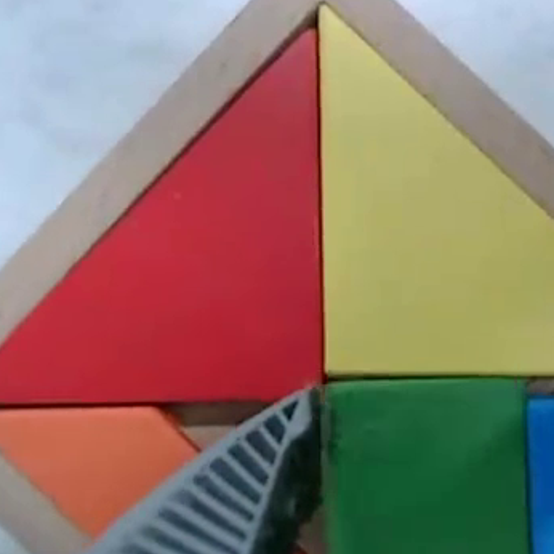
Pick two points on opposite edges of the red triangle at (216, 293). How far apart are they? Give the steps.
Real size ~ 4.6 cm
Endpoints: (130, 210), (310, 383)
Size in the image = sqrt((310 - 130)**2 + (383 - 210)**2) = 250 px
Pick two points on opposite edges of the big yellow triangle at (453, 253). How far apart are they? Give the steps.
Real size ~ 4.6 cm
Endpoints: (340, 374), (517, 186)
Size in the image = sqrt((517 - 340)**2 + (374 - 186)**2) = 258 px
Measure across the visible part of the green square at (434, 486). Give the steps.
Real size ~ 3.5 cm
Endpoints: (323, 490), (525, 484)
Size in the image = sqrt((525 - 323)**2 + (490 - 484)**2) = 202 px
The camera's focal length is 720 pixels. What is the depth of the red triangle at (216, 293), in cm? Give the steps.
Depth = focal length * real size / size in the image = 720 * 4.6 / 250 = 13.2 cm
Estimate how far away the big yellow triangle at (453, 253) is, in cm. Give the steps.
Depth = focal length * real size / size in the image = 720 * 4.6 / 258 = 12.8 cm
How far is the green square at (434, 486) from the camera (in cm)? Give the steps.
Depth = focal length * real size / size in the image = 720 * 3.5 / 202 = 12.5 cm
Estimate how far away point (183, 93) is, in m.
0.13
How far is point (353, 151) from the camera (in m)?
0.13
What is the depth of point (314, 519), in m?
0.13
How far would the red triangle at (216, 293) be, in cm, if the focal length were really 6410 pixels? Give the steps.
Depth = focal length * real size / size in the image = 6410 * 4.6 / 250 = 117.9 cm
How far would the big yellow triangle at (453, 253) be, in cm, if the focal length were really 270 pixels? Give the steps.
Depth = focal length * real size / size in the image = 270 * 4.6 / 258 = 4.8 cm
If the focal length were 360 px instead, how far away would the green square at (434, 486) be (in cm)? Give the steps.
Depth = focal length * real size / size in the image = 360 * 3.5 / 202 = 6.2 cm
